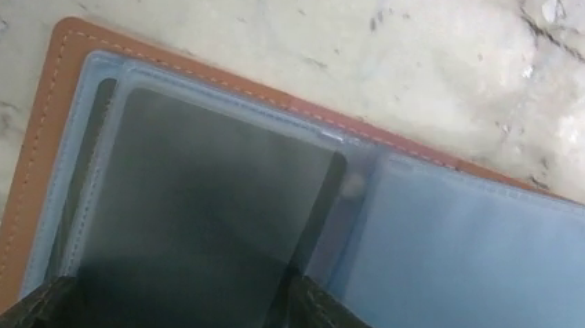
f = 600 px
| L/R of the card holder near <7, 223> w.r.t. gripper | Left. |
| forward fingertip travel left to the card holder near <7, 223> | 0.8 in. |
